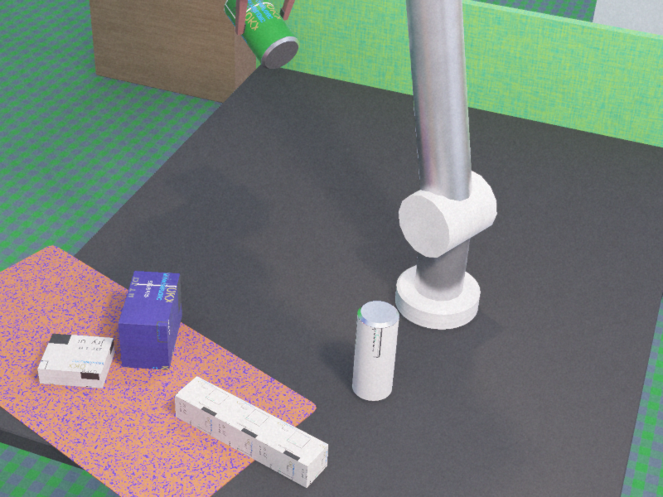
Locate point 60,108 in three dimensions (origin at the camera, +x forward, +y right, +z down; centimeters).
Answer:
(391.9, -96.3, -49.7)

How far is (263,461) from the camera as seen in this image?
1.351m

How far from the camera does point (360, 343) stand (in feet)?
4.610

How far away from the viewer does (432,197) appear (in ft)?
4.857

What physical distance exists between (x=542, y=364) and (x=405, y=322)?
0.203 m

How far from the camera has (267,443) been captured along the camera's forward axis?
1331 millimetres

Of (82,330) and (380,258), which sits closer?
(82,330)

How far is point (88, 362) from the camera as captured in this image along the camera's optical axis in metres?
1.452

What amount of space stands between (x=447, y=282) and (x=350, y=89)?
719 millimetres

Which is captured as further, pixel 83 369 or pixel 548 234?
pixel 548 234

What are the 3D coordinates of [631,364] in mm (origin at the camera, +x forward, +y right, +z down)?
(1540, 420, 162)

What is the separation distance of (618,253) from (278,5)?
0.845 meters

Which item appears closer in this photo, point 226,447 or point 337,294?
point 226,447

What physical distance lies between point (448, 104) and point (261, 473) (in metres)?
0.525

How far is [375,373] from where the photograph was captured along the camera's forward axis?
1423mm

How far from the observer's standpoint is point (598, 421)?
4.740 ft

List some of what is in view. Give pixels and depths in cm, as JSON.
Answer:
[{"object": "box", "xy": [76, 360], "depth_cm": 145.3}]

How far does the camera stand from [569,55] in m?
2.004
